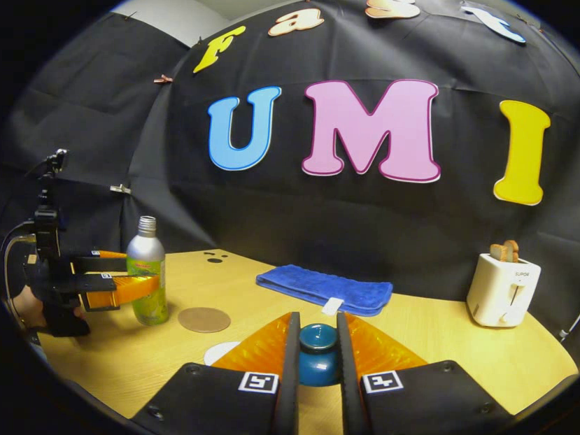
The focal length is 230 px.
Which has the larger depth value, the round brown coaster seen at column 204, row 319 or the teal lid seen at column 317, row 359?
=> round brown coaster
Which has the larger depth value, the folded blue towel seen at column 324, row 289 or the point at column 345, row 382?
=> folded blue towel seen at column 324, row 289
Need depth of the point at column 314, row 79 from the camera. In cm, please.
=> 60
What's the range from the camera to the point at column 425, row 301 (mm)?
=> 493
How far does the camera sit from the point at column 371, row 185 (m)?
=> 0.55
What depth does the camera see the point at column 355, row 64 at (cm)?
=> 52
